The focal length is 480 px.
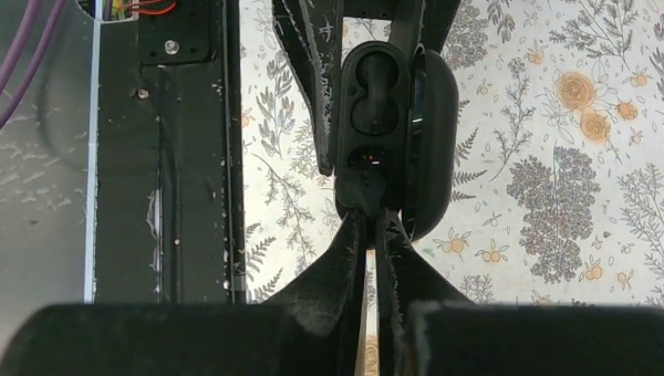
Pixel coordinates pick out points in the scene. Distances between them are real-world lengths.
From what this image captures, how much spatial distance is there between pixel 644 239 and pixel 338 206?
1.292ft

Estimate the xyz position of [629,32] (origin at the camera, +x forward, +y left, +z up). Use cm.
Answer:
(46.3, -31.0, 16.2)

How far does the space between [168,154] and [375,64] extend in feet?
1.165

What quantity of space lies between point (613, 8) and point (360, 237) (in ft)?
1.633

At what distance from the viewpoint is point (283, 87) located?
477 millimetres

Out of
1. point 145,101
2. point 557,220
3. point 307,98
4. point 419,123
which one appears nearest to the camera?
point 419,123

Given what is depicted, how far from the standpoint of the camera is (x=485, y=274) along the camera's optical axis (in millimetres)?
436

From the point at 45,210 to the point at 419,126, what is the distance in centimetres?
43.5

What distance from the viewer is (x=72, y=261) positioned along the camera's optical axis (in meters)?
0.460

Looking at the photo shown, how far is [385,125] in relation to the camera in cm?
16.2

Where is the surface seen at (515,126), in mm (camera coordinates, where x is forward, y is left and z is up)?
(455, -181, 61)

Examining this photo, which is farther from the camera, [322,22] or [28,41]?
[28,41]

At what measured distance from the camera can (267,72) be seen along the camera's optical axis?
481mm

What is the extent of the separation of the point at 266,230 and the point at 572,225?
0.949ft

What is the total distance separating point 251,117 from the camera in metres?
0.474

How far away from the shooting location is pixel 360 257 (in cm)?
10.5

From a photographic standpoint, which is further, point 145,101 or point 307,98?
point 145,101

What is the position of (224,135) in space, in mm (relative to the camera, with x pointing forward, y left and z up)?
(473, 103, 51)

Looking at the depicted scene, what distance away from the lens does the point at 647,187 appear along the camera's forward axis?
437mm

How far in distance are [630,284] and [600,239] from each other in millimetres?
49

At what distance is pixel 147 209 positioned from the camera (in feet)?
1.518

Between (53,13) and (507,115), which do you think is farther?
(53,13)

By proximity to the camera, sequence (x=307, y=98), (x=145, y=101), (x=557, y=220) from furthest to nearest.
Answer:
(x=145, y=101)
(x=557, y=220)
(x=307, y=98)
